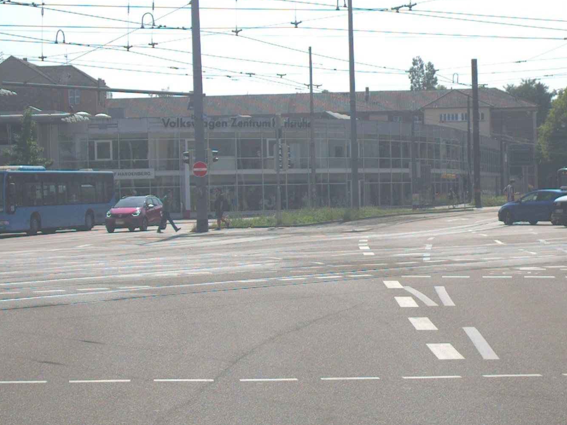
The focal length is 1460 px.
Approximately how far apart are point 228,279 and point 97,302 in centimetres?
492

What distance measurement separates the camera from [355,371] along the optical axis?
42.8 feet

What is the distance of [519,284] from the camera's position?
2327cm

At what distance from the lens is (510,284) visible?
23.2 m

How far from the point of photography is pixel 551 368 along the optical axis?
522 inches

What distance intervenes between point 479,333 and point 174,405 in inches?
244

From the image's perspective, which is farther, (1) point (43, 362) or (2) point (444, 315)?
(2) point (444, 315)

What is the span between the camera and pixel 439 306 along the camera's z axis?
773 inches

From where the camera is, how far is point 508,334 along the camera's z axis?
16304 millimetres

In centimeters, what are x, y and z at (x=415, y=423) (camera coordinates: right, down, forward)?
(90, 142, 990)

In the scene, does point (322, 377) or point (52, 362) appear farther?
point (52, 362)

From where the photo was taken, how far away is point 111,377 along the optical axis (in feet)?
41.2

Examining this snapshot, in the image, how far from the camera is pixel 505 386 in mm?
11908

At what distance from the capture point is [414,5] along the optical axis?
32524 millimetres

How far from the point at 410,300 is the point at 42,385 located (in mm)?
9306

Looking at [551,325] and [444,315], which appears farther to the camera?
[444,315]

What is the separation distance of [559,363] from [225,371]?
316 centimetres

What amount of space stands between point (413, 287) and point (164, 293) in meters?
3.86

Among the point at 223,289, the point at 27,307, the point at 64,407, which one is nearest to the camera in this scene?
the point at 64,407

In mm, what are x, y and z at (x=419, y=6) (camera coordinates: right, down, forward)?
(3033, -4563, 32574)

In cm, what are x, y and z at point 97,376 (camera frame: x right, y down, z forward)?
(-160, 140, 1259)

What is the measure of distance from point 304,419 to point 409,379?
2.37 metres

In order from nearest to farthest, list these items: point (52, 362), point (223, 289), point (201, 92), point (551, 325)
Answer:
point (52, 362) < point (551, 325) < point (223, 289) < point (201, 92)
